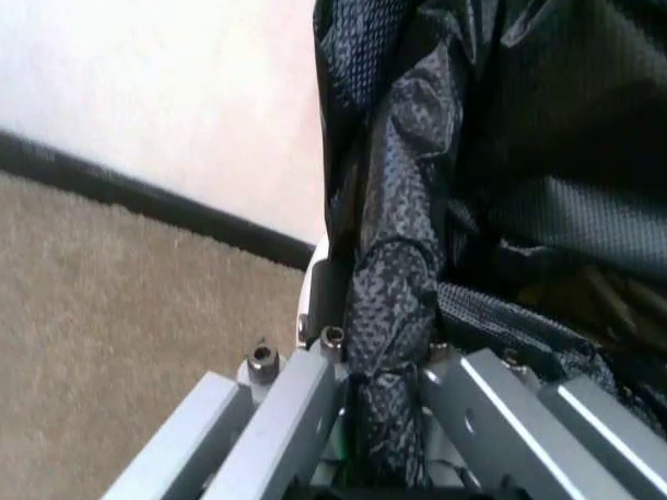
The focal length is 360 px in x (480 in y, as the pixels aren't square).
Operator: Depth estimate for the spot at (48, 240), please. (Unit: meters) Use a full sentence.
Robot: From the viewpoint of this photo, the spot at (48, 240) is 0.421 m away.
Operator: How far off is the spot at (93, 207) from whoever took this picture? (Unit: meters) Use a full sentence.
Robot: Looking through the camera, the spot at (93, 207) is about 0.461 m away.
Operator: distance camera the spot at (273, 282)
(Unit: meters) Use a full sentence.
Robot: The z-distance from the camera to the spot at (273, 282) is 0.566 m.
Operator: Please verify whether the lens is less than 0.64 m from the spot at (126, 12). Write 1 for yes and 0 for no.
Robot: 1
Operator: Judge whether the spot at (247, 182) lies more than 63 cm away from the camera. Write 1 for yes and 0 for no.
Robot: 0
